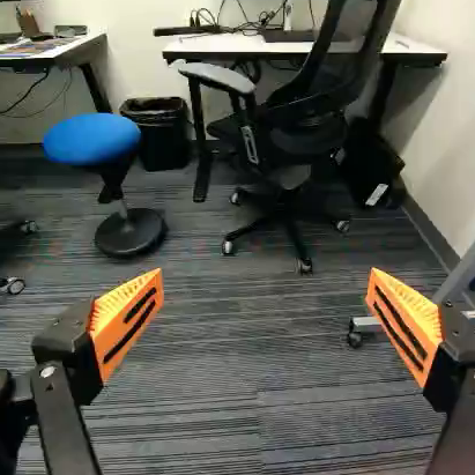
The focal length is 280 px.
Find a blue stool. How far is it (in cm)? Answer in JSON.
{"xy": [99, 143], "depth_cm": 90.7}
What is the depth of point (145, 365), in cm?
91.5
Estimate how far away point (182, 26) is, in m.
1.482
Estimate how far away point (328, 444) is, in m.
0.766
